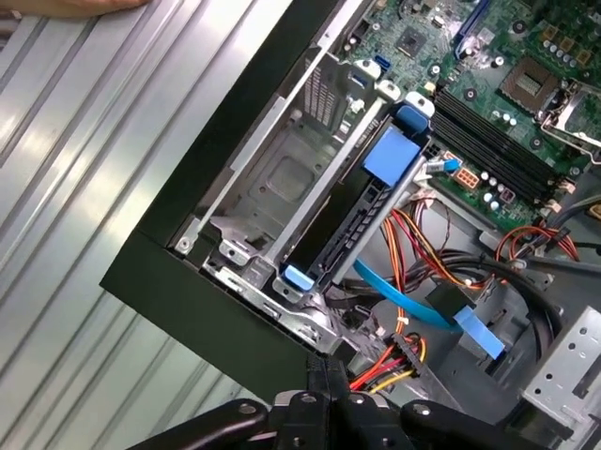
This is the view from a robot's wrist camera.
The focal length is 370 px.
How far away does the disk at (343, 226) sit from the point where this was shot? (in centimeters)
=> 20.5
Can you tell how far the surface at (575, 107) is from the camera? (in centimeters)
=> 32.8
For this photo, is the surface at (138, 336) or the surface at (349, 225) closer to the camera?
=> surface at (349, 225)
